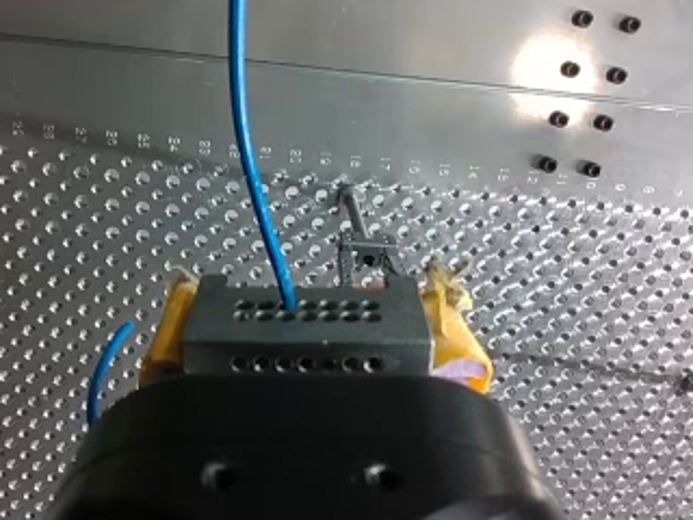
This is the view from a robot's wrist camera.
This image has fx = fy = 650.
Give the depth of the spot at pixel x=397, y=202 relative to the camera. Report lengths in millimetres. About 494 mm.
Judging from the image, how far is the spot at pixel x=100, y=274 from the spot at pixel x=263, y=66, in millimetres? Just about 203 mm.
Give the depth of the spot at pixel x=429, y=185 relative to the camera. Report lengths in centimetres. Close to 49.5 cm.
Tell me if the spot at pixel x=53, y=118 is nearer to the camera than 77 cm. yes
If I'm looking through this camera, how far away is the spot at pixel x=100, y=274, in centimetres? I'd estimate 50.0 cm.
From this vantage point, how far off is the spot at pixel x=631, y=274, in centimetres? Somewhere near 53.9 cm.
